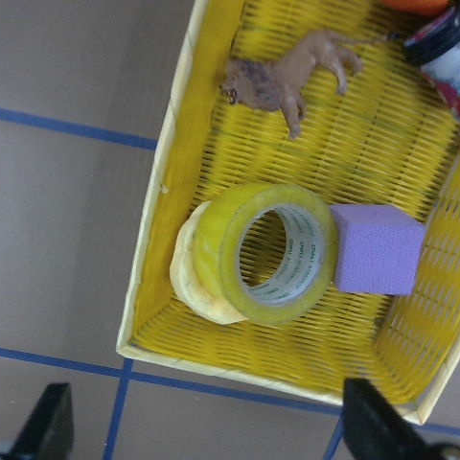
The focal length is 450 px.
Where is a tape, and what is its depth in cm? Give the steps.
Location: (296, 287)
Edges: (179, 252), (336, 255)
Apparent size = sqrt((336 - 179)^2 + (255 - 252)^2) = 157 px
Real size ≈ 12.7 cm
Distance = focal length * real size / apparent size = 450 * 12.7 / 157 = 36.4 cm
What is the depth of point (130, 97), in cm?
38.4
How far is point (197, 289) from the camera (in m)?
0.38
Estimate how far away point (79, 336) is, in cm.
45.4
